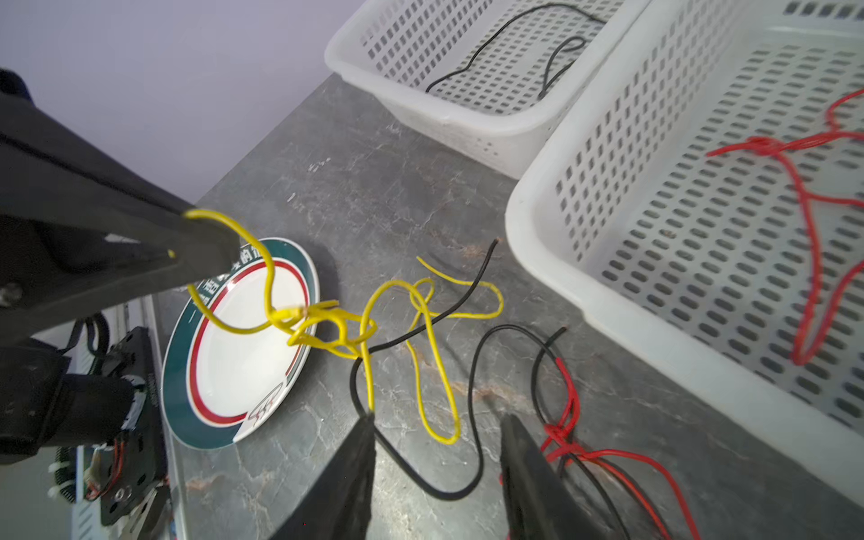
Q: Which vertical line of a 3x3 composition grid lies closer to the plate at [229, 375]: left or right?
A: Left
Q: For a grab at the centre of this view, which way would the grab be too far relative to the white basket at [664, 235], left or right?
A: Left
Q: Say the white basket at [664, 235] is blown rightward. Does it drift toward the edge or the middle of the image?
A: The edge
